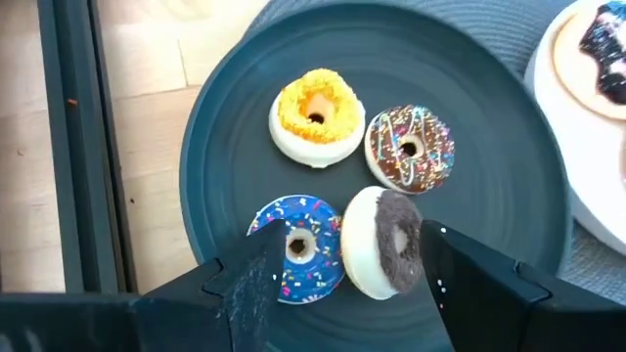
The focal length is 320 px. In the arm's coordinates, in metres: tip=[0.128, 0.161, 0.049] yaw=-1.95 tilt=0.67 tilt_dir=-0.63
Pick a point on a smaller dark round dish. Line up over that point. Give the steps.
Smaller dark round dish: pixel (235, 147)
Where the gripper would land: (328, 242)
Gap right in the picture ≈ -0.041 m
Gap up in the picture ≈ 0.047 m
Picture right, in the arm's axes = (cos(yaw), sin(yaw)) = (cos(-1.95), sin(-1.95)) = (-0.370, -0.929)
Picture up, in the arm's axes = (-sin(yaw), cos(yaw)) = (0.929, -0.370)
Move = gap right · picture right + gap up · picture up = -0.041 · (-0.370, -0.929) + 0.047 · (0.929, -0.370) = (0.059, 0.021) m
New position = tip + move = (0.128, 0.161) + (0.059, 0.021) = (0.187, 0.182) m
Length of the move = √(0.059² + 0.021²) = 0.063 m
Already lined up (within 0.02 m)? 0.063 ≥ 0.02, so no
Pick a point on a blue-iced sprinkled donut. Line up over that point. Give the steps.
Blue-iced sprinkled donut: pixel (297, 243)
Where the gripper would land: (328, 242)
Gap right in the picture ≈ -0.012 m
Gap up in the picture ≈ 0.000 m
Picture right, in the arm's axes = (cos(yaw), sin(yaw)) = (cos(-1.95), sin(-1.95)) = (-0.370, -0.929)
Picture up, in the arm's axes = (-sin(yaw), cos(yaw)) = (0.929, -0.370)
Move = gap right · picture right + gap up · picture up = -0.012 · (-0.370, -0.929) + 0.000 · (0.929, -0.370) = (0.004, 0.011) m
New position = tip + move = (0.128, 0.161) + (0.004, 0.011) = (0.132, 0.172) m
Length of the move = √(0.004² + 0.011²) = 0.012 m
Already lined up (within 0.02 m)? 0.012 < 0.02, so yes
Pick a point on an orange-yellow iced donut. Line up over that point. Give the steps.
Orange-yellow iced donut: pixel (317, 111)
Where the gripper would land: (328, 242)
Gap right in the picture ≈ -0.002 m
Gap up in the picture ≈ 0.067 m
Picture right, in the arm's axes = (cos(yaw), sin(yaw)) = (cos(-1.95), sin(-1.95)) = (-0.370, -0.929)
Picture up, in the arm's axes = (-sin(yaw), cos(yaw)) = (0.929, -0.370)
Move = gap right · picture right + gap up · picture up = -0.002 · (-0.370, -0.929) + 0.067 · (0.929, -0.370) = (0.063, -0.023) m
New position = tip + move = (0.128, 0.161) + (0.063, -0.023) = (0.191, 0.138) m
Length of the move = √(0.063² + (-0.023)²) = 0.067 m
Already lined up (within 0.02 m)? 0.067 ≥ 0.02, so no
